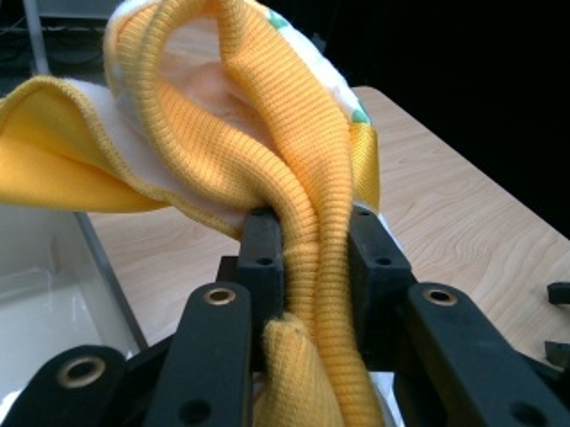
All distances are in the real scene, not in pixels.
The spot at (323, 340) and the spot at (27, 150): distance?
around 104 millimetres
Tell me the distance from the camera to the spot at (431, 340).
around 61 millimetres
Is it more than 200 millimetres from the camera to the spot at (27, 150)? Answer yes or no.
no
Range to the spot at (464, 242)?
around 440 millimetres
How far does the spot at (337, 290) lie from the point of view of this shot?
around 87 millimetres
camera to the spot at (312, 298) distance pls
around 89 millimetres
